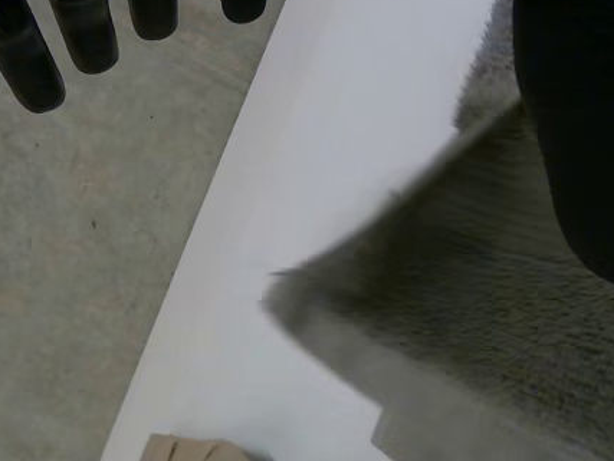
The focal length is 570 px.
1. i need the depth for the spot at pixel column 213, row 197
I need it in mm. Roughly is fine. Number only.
594
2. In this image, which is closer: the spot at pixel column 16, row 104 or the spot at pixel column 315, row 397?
spot at pixel column 315, row 397
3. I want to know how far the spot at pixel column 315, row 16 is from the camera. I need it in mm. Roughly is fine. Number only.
517
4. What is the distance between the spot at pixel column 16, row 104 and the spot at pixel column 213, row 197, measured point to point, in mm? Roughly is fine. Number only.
217
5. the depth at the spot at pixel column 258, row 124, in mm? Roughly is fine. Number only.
547
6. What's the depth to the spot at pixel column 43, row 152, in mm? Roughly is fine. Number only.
553
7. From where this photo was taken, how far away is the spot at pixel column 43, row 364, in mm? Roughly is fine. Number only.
566
